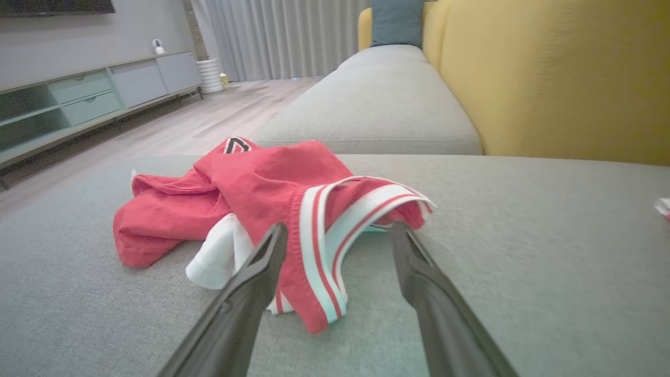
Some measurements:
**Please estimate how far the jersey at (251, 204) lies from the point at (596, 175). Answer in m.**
Close to 0.403 m.

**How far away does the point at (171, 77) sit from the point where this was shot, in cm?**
About 245.1 cm.

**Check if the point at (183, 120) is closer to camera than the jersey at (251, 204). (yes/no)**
no

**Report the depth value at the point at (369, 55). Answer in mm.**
That's 1725 mm.

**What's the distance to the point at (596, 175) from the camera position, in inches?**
Somewhere near 12.0 in.

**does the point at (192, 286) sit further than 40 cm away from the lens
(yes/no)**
no

